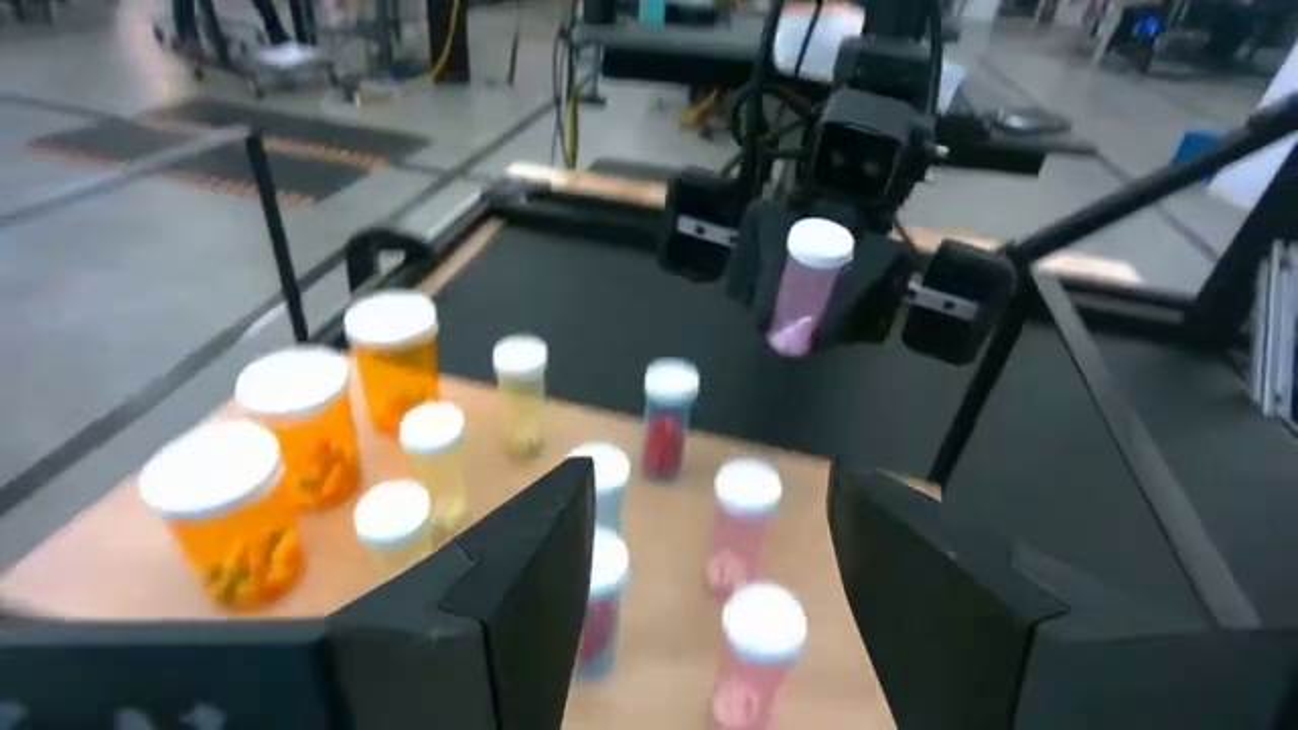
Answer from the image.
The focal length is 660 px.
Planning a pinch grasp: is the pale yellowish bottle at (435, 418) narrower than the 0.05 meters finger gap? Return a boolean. true
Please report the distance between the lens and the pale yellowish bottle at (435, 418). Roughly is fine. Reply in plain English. From the viewpoint of this photo, the pale yellowish bottle at (435, 418) is 29 centimeters away.
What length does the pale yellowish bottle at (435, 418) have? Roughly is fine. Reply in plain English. The physical length of the pale yellowish bottle at (435, 418) comes to roughly 6 centimeters.
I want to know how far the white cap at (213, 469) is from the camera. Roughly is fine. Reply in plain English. From where the picture was taken, the white cap at (213, 469) is about 25 centimeters away.
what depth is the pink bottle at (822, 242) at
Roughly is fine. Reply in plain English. Measured from the camera, the pink bottle at (822, 242) is 27 centimeters away.
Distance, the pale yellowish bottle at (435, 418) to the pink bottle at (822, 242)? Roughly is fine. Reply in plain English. Going straight from the pale yellowish bottle at (435, 418) to the pink bottle at (822, 242) covers 18 centimeters.
